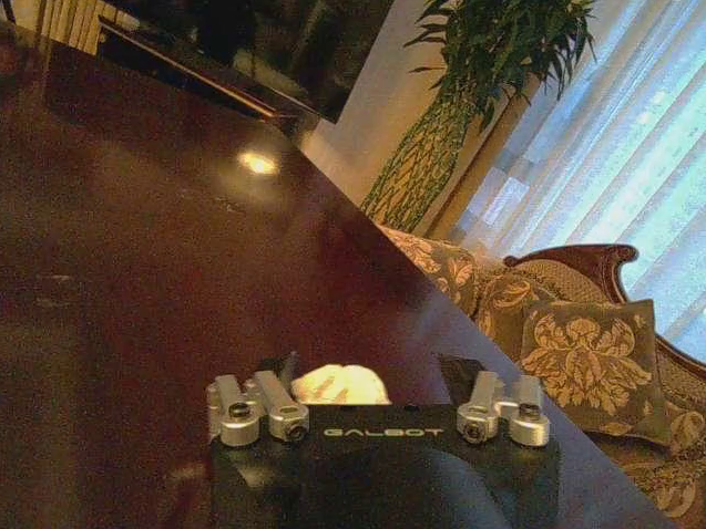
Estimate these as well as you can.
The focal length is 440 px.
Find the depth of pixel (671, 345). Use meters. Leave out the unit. 1.23
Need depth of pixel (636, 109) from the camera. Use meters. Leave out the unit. 2.00
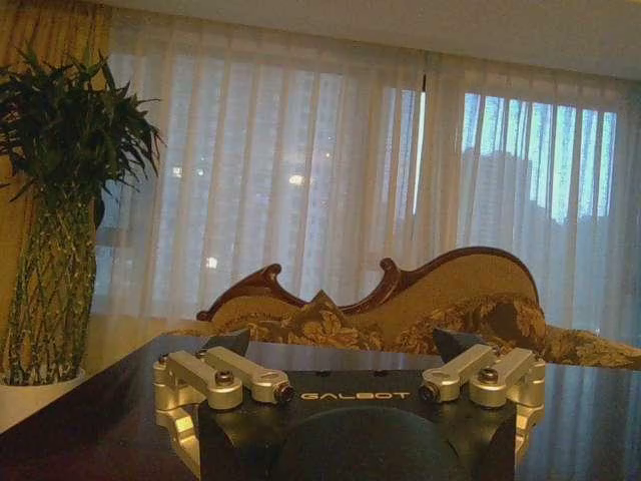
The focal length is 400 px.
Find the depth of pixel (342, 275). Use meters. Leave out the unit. 2.53
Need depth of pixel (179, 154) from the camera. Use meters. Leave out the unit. 2.43
